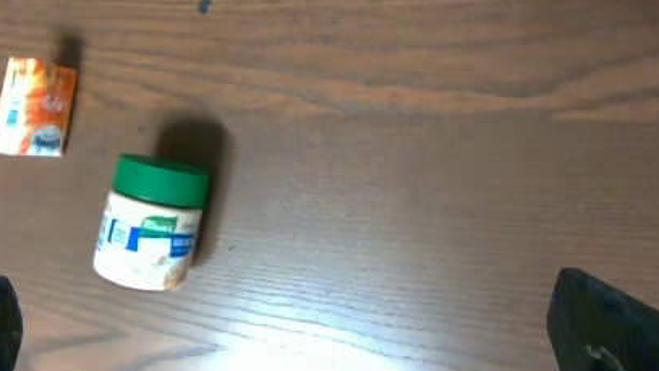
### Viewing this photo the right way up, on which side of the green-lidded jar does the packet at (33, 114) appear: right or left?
Left.

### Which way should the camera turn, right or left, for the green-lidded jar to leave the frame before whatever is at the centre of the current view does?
Right.

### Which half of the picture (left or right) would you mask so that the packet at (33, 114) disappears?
Left.

